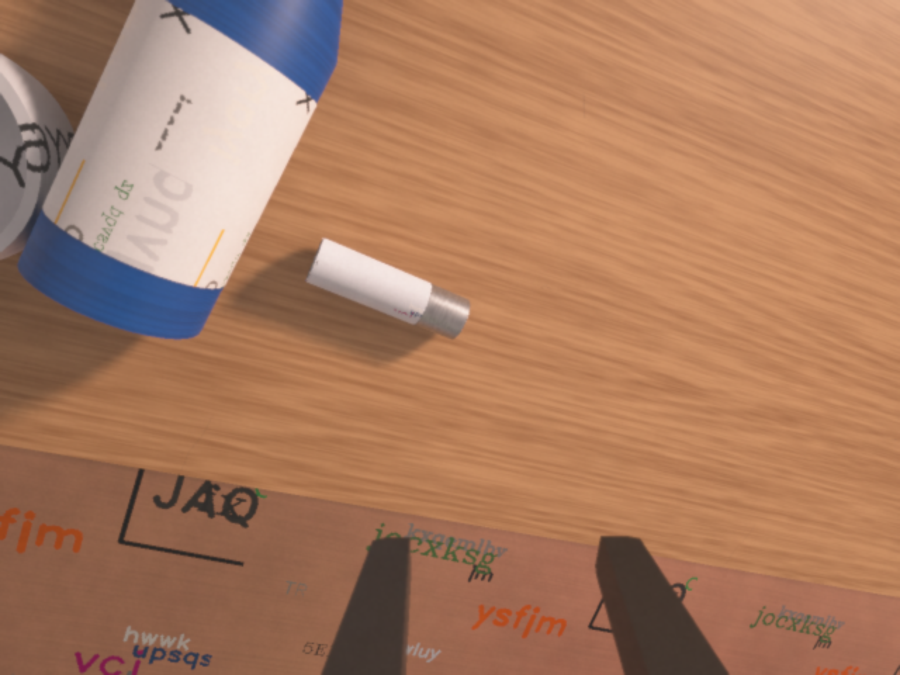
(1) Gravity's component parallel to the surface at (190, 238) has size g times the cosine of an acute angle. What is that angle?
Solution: 57 degrees
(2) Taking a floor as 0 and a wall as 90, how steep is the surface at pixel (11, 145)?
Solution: 0 degrees
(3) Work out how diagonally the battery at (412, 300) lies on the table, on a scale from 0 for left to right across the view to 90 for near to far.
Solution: 25 degrees
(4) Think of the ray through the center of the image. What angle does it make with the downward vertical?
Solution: 19 degrees
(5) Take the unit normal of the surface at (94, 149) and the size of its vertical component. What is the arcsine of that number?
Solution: 55 degrees
